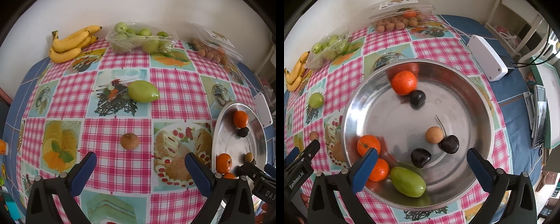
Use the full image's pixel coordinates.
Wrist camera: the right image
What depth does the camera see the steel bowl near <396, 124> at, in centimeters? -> It's about 17 centimeters away.
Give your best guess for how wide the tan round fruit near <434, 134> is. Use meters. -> Just about 0.03 meters.
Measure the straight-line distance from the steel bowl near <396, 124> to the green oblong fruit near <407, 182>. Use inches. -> Approximately 4 inches.
